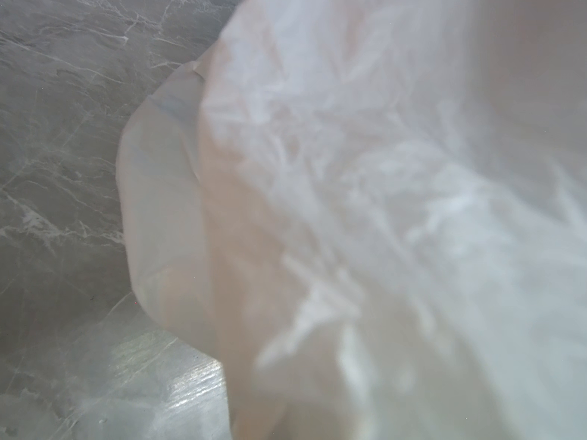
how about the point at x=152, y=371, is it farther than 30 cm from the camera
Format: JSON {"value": false}
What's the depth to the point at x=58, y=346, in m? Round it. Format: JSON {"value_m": 0.18}
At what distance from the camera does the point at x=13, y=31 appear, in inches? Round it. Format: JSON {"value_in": 7}
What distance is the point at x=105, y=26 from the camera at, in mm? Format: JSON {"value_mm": 200}
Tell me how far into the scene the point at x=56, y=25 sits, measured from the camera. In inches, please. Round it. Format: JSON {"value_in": 8}
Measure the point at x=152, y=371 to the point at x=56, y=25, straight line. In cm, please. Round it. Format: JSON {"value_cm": 26}
